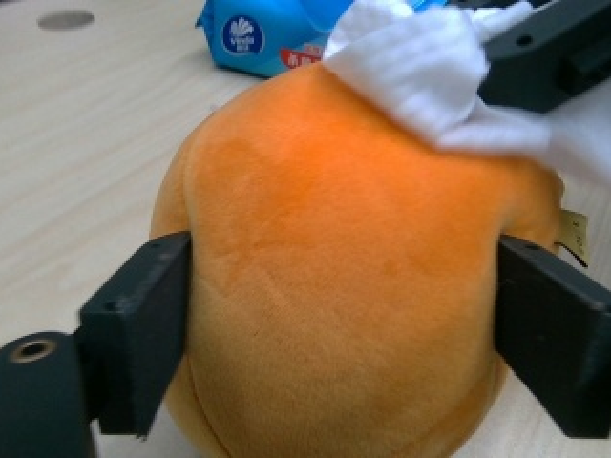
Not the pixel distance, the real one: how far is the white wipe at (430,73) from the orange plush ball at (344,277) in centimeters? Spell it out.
five centimetres
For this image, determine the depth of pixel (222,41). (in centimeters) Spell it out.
thirty-one centimetres
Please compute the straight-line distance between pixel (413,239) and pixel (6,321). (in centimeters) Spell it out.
eighteen centimetres
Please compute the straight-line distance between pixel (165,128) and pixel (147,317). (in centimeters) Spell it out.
twenty-three centimetres
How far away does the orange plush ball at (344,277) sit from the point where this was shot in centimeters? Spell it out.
seven centimetres
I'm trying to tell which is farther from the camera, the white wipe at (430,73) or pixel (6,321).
pixel (6,321)
